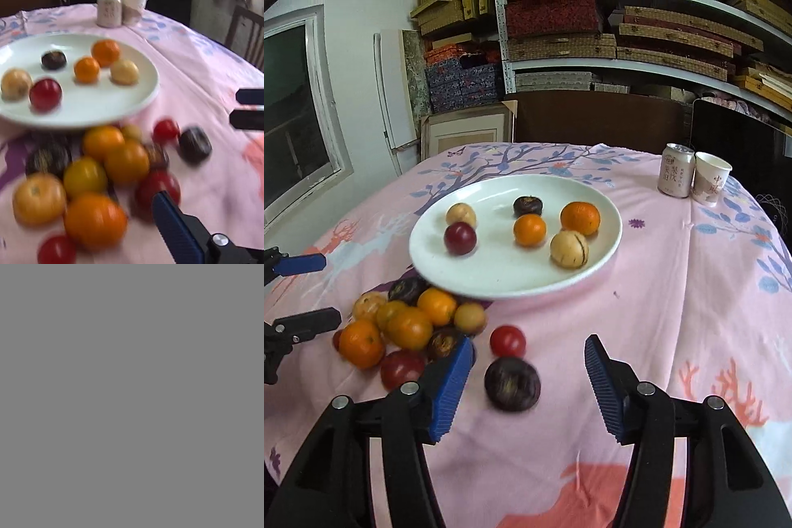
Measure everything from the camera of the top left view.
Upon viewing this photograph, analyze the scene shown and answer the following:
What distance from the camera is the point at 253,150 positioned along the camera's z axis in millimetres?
275

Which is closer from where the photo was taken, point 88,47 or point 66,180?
point 66,180

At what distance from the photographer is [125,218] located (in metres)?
0.150

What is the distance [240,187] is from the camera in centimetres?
22.6

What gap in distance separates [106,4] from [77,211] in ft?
1.646

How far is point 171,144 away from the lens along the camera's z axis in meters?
0.257

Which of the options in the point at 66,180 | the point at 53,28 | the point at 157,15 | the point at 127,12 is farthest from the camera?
the point at 157,15

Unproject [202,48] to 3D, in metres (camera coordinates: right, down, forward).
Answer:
(0.176, -0.191, 0.485)

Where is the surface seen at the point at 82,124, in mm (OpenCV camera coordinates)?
(-46, -7, 204)

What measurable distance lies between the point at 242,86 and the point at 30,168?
0.401 m

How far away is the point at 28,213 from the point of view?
14.4 centimetres

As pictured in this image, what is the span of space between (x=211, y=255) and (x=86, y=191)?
11.8 centimetres

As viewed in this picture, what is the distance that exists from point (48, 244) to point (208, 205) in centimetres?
15.2

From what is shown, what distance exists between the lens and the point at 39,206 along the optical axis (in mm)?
147

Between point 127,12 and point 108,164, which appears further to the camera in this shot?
point 127,12

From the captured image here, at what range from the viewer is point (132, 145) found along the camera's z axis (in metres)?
0.187

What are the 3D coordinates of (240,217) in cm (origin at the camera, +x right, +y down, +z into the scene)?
(11.6, 8.3, 19.8)

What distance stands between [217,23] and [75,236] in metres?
1.780

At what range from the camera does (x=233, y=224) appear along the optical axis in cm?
19.2

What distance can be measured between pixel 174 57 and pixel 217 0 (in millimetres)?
1391

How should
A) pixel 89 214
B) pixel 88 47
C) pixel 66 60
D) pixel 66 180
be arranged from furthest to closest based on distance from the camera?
pixel 88 47 > pixel 66 60 > pixel 66 180 > pixel 89 214

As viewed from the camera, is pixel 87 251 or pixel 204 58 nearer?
pixel 87 251

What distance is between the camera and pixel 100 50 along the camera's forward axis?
1.066ft
